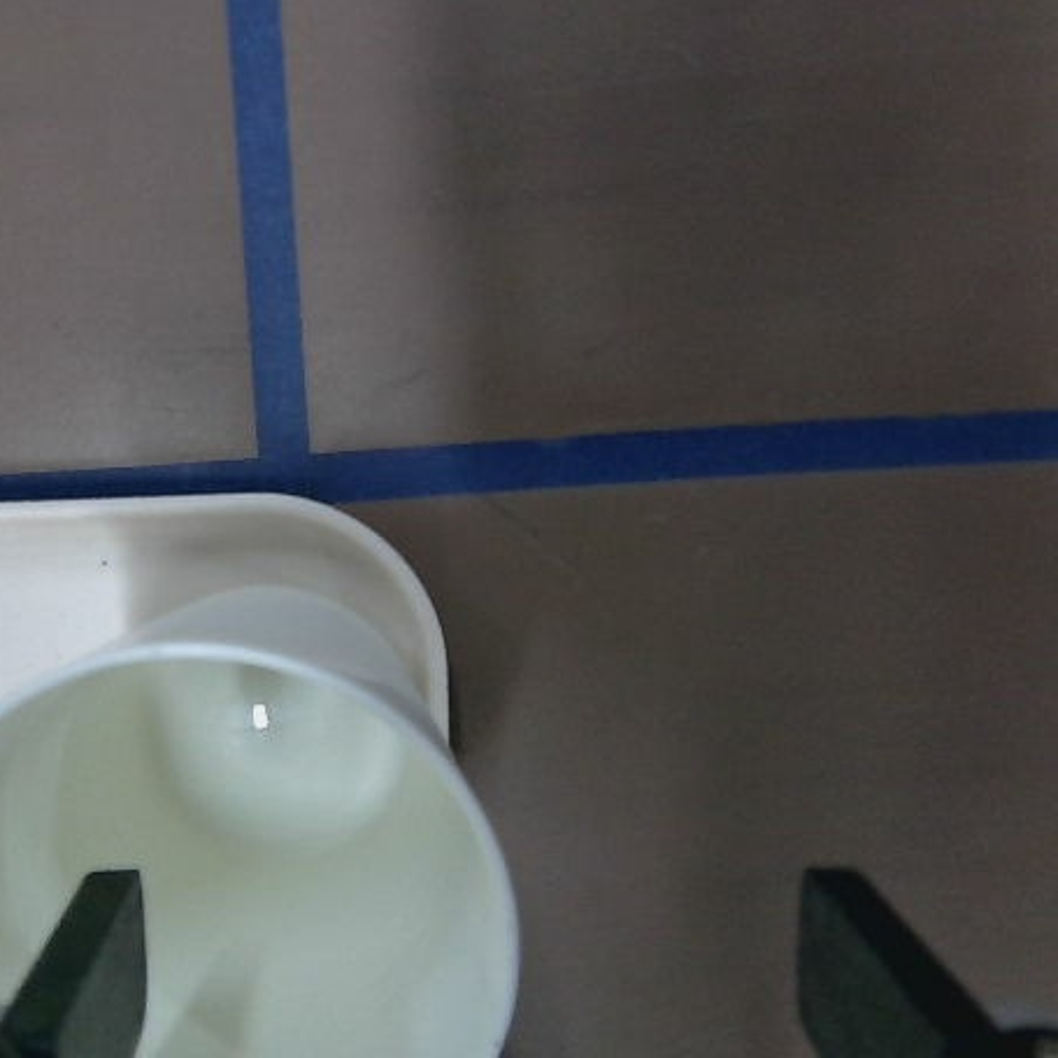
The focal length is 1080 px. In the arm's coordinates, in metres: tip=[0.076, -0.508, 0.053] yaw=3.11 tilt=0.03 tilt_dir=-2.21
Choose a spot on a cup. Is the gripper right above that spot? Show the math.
Cup: at (208, 838)
Going straight down, the gripper lands at: (457, 764)
Gap right in the picture ≈ -0.051 m
Gap up in the picture ≈ -0.013 m
Picture right, in the arm's axes = (cos(yaw), sin(yaw)) = (cos(3.11), sin(3.11)) = (-1.000, 0.032)
Picture up, in the arm's axes = (-sin(yaw), cos(yaw)) = (-0.032, -1.000)
Move = gap right * picture right + gap up * picture up = -0.051 * (-1.000, 0.032) + (-0.013) * (-0.032, -1.000) = (0.051, 0.011) m
New position = tip + move = (0.076, -0.508) + (0.051, 0.011) = (0.127, -0.497) m
Distance to move = sqrt(0.051^2 + 0.011^2) = 0.052 m
Lined up (within 0.02 m)? 0.052 >= 0.02, so no
